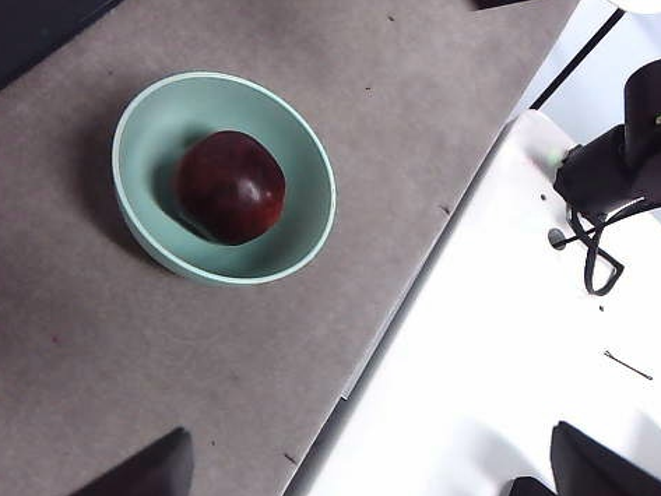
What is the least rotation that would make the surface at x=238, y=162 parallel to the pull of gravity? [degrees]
About 83 degrees

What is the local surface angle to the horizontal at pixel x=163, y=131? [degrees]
About 61 degrees

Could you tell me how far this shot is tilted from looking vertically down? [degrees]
About 32 degrees

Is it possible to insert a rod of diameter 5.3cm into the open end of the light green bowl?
Yes

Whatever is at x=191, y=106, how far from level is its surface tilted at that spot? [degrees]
About 68 degrees

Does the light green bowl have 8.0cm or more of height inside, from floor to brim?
No

